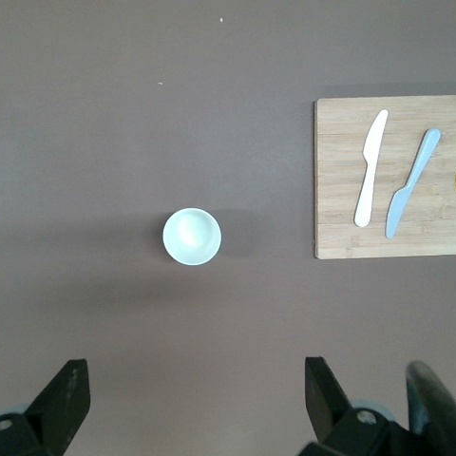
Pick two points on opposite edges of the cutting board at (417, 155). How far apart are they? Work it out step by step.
Physical size ≈ 23.9 cm
Edges: (416, 96), (420, 256)
Apparent size = sqrt((420 - 416)^2 + (256 - 96)^2) = 160 px
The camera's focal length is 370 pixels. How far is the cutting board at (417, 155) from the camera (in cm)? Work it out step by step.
Depth = focal length * physical size / apparent size = 370 * 23.9 / 160 = 55.3 cm
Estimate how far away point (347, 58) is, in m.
0.54
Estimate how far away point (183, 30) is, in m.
0.53
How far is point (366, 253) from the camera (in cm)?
56.0
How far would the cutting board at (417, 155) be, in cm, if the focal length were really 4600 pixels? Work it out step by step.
Depth = focal length * physical size / apparent size = 4600 * 23.9 / 160 = 687.1 cm
